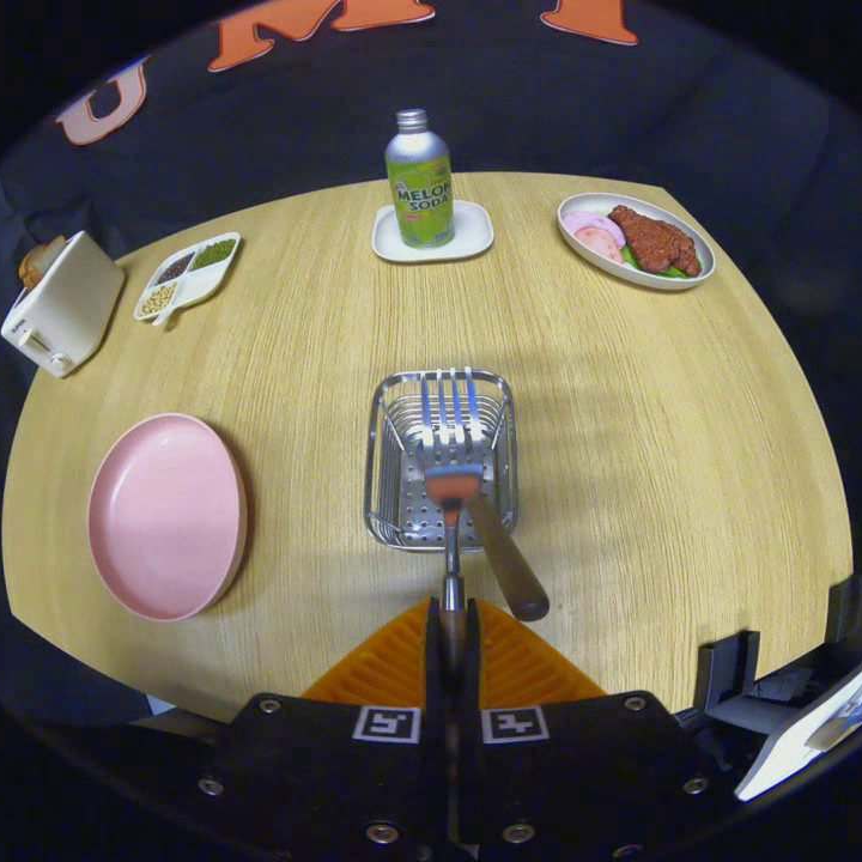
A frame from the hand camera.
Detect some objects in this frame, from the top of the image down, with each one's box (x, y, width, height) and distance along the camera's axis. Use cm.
1. green soda bottle: [384, 109, 70, 139]; 25.6 cm
2. white oval plate: [371, 200, 123, 63]; 38.7 cm
3. white oval plate: [134, 232, 107, 94]; 38.4 cm
4. metal wire basket: [364, 368, 153, 184]; 26.1 cm
5. pink plate: [87, 413, 158, 208]; 28.1 cm

